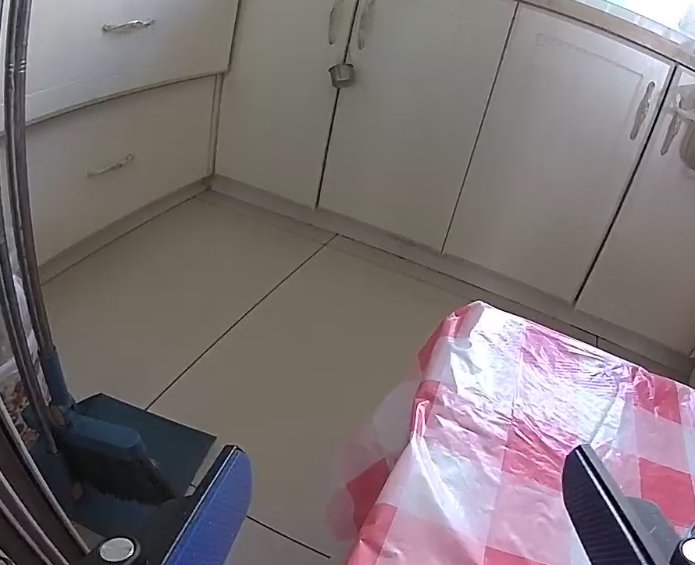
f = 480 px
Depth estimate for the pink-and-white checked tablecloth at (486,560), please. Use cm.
22.5 cm
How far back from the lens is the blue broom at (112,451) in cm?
46.5 cm
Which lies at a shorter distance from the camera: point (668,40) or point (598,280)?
Point (668,40)
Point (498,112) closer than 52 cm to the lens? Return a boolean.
False
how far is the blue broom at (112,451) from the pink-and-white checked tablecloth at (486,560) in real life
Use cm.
41.7 cm
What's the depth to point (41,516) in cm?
29.1 cm
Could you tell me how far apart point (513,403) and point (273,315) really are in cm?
79.9 cm
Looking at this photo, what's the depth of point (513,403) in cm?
33.3 cm
